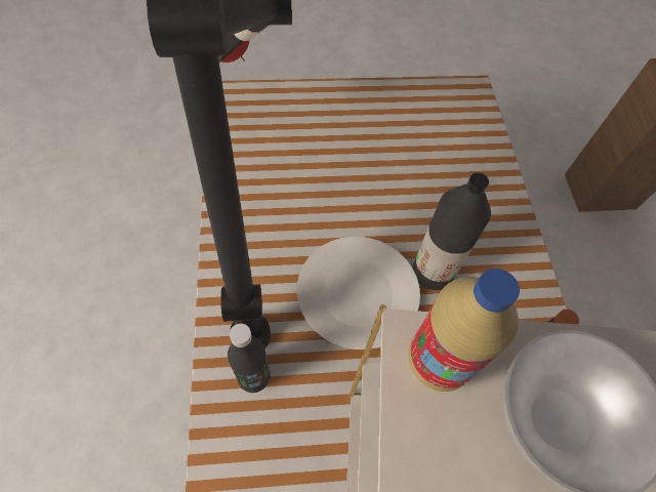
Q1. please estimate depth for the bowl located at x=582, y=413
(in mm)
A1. Around 491 millimeters

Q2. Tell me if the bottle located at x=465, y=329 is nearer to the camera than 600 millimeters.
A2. Yes

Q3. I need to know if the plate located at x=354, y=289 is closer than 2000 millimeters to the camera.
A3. Yes

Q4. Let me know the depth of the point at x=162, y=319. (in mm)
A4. Around 1681 millimeters

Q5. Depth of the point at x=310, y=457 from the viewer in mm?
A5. Around 849 millimeters

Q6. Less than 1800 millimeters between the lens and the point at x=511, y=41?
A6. No

